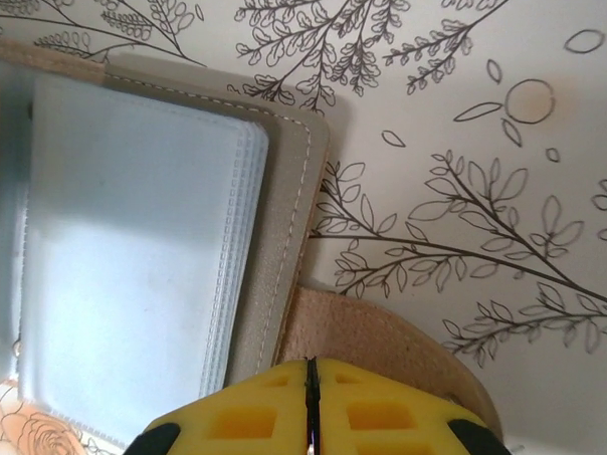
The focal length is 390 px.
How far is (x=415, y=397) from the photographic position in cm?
7.0

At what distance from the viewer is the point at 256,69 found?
91 millimetres

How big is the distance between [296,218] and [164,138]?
0.115 ft

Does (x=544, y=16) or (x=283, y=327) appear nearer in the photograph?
(x=544, y=16)

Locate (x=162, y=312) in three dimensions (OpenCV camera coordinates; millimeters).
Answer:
(-35, 21, 99)

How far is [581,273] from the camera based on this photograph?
8.1 cm

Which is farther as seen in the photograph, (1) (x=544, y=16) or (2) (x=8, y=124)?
(2) (x=8, y=124)

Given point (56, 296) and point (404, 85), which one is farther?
point (56, 296)

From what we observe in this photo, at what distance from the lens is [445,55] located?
0.081 m

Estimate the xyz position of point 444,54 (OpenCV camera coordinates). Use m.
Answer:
(0.029, -0.036, 0.081)

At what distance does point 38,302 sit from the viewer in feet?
0.356

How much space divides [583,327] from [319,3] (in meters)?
0.091

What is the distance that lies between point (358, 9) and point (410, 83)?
0.064 ft

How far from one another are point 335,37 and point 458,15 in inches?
1.01

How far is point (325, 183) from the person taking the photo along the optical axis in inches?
3.60

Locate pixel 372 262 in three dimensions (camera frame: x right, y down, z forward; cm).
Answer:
(1.6, 0.8, 9.2)

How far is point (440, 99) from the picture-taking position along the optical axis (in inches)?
3.24

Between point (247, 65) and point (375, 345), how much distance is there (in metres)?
0.073

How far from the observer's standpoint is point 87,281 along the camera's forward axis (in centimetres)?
10.3

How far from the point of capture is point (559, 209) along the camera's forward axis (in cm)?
8.0
